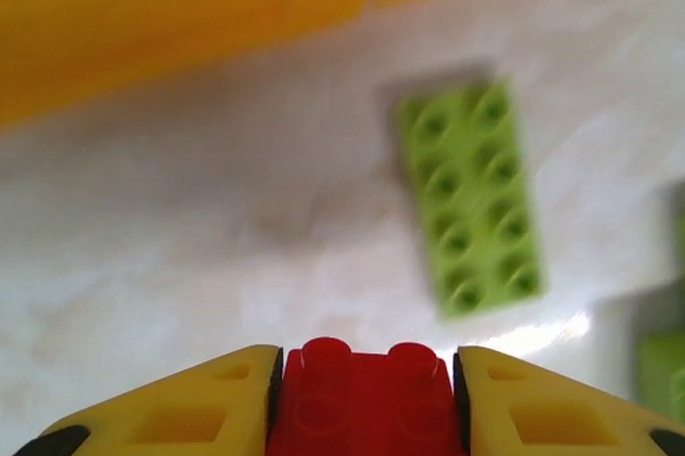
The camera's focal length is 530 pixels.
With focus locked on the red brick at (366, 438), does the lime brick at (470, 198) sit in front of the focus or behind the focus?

behind the focus

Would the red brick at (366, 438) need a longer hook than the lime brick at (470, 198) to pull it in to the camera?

no

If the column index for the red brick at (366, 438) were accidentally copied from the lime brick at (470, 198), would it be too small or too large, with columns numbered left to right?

too large

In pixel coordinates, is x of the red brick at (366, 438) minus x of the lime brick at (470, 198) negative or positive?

negative

